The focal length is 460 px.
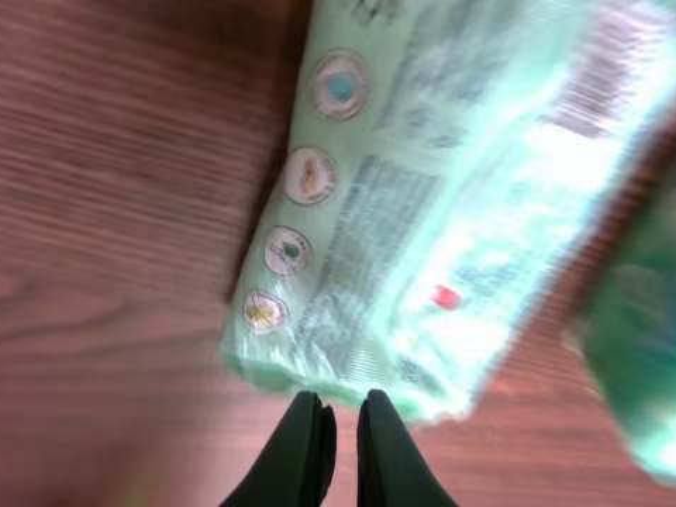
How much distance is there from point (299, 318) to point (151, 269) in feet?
0.16

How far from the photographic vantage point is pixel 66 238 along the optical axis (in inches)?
5.27

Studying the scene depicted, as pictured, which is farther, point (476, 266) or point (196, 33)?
point (476, 266)

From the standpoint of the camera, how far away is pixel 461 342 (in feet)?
0.49

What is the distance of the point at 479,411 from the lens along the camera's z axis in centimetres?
17.2

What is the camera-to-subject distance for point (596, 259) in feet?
0.46

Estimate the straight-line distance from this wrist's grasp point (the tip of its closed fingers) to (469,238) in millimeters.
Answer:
62

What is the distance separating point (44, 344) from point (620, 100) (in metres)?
0.19

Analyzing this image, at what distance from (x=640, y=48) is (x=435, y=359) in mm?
100

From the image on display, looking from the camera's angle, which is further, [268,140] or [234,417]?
[234,417]

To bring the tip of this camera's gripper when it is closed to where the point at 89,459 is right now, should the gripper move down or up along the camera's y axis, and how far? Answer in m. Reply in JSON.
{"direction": "down", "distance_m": 0.050}

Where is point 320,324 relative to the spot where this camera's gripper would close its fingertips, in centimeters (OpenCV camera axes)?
(-0.3, -1.3, 4.1)

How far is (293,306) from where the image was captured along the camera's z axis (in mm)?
133

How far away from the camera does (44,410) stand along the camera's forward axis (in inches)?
6.66

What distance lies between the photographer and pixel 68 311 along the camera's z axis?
0.15m

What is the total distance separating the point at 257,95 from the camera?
0.376 ft

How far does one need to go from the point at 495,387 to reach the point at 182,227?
4.77 inches

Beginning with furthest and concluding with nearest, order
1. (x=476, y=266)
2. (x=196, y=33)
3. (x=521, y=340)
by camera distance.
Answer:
(x=521, y=340) → (x=476, y=266) → (x=196, y=33)

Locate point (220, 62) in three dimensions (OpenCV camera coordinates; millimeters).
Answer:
(-29, -47, 111)

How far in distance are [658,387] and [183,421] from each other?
153 mm

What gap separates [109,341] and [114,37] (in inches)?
3.80

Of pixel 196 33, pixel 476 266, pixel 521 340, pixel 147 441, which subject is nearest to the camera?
pixel 196 33

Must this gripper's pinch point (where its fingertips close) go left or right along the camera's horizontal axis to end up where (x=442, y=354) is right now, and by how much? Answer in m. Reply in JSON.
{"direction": "right", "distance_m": 0.037}

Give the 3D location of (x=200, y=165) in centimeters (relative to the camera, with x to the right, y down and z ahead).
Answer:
(-3.7, -2.4, 12.3)

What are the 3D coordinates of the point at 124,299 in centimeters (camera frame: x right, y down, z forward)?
(-6.8, 1.5, 14.5)

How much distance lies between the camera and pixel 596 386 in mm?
132

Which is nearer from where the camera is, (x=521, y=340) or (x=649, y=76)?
(x=649, y=76)
